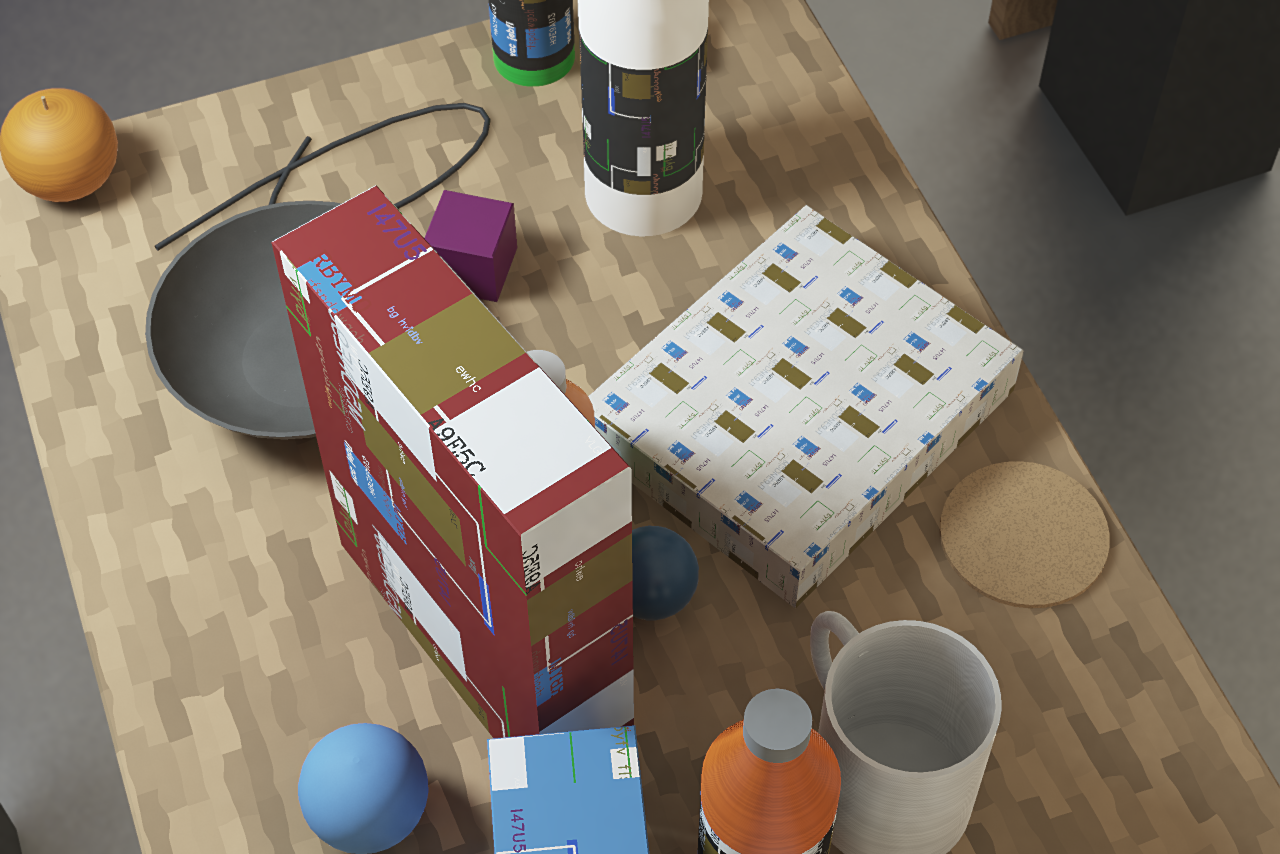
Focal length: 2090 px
How far off is the block at (475, 240) from the coaster at (1024, 534)? -> Estimated: 0.37 m.
From the camera's point of view, which is nearer: the box at (463, 476) or the coaster at (1024, 534)? -> The box is closer to the camera.
What's the distance to the block at (475, 240) from the camera position? -> Somewhere near 1.27 m.
How far off is the spot at pixel (1061, 89) from whoever took this picture? -> It's about 2.62 m away.
does the spot at pixel (41, 392) sit further than 0.89 m away from the lens
Write 1 for yes and 0 for no. -> 1
I need to know if the spot at pixel (751, 550) is closer than 0.8 m to the camera. Write 1 for yes and 0 for no. -> 0
Can you tell how far the spot at pixel (726, 339) is from the camera? -> Roughly 1.23 m.
